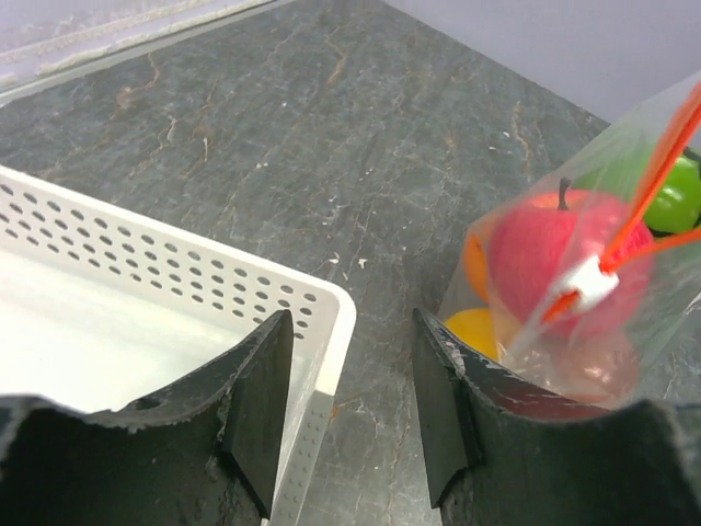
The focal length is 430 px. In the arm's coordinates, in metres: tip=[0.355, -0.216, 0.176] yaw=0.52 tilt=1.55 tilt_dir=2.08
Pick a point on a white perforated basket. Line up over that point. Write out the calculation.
White perforated basket: pixel (121, 300)
Where the gripper would land: (322, 400)
Error right in the picture ≈ -0.138 m
Error up in the picture ≈ 0.089 m
Picture right, in the arm's axes = (cos(yaw), sin(yaw)) = (cos(0.52), sin(0.52)) = (0.868, 0.497)
Picture up, in the arm's axes = (-sin(yaw), cos(yaw)) = (-0.497, 0.868)
Move = error right × picture right + error up × picture up = -0.138 × (0.868, 0.497) + 0.089 × (-0.497, 0.868) = (-0.164, 0.009) m
Target = tip + move = (0.355, -0.216) + (-0.164, 0.009) = (0.191, -0.207) m
Length of the move = √((-0.164)² + 0.009²) = 0.164 m
Lined up before the move (within 0.02 m)? 0.164 ≥ 0.02, so no
